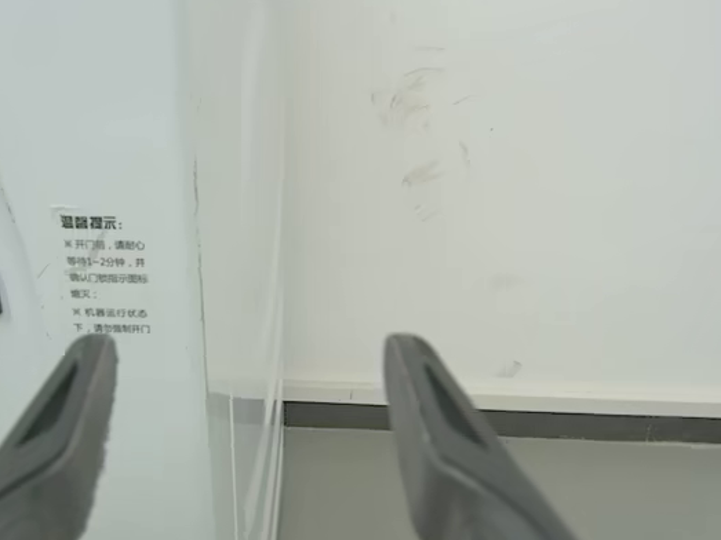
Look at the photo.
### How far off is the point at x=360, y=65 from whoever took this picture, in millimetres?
814 mm

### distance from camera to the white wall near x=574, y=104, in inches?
33.0 in

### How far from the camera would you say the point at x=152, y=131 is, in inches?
8.5 in

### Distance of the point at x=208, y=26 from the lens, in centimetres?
23.6 cm

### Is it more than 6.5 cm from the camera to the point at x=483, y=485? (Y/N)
Y

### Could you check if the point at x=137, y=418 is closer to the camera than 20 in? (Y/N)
Y

